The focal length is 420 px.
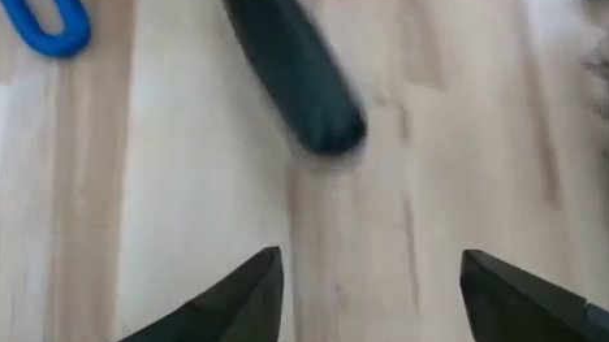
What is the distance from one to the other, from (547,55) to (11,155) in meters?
0.281

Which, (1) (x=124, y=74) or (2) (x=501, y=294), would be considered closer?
(2) (x=501, y=294)

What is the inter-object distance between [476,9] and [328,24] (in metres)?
0.095

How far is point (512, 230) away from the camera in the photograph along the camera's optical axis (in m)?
0.209

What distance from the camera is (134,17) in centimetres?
20.3

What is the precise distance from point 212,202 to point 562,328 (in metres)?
0.146

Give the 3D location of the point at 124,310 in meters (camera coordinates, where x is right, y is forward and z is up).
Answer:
(-0.069, 0.164, -0.054)

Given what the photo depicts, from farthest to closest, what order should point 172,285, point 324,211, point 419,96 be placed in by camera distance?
1. point 419,96
2. point 324,211
3. point 172,285

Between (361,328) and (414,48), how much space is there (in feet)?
0.490

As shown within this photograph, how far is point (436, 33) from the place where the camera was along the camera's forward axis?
23.7 centimetres

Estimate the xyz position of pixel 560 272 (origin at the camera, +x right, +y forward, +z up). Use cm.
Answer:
(13.4, 20.7, -5.3)

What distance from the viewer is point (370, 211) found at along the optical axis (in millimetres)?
196

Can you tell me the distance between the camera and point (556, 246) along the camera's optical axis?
0.211 m

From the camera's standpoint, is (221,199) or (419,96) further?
(419,96)

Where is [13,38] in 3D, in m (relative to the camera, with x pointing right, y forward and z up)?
(-0.122, 0.189, 0.055)

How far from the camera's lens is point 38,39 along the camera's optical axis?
0.186 m

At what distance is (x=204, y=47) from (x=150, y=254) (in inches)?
3.88

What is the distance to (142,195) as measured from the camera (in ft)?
0.586

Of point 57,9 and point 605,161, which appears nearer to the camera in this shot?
point 57,9

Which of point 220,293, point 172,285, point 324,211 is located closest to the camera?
point 220,293

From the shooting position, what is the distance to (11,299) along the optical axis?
6.22 inches

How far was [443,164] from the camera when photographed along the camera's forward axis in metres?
0.212

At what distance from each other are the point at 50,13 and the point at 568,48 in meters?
0.281
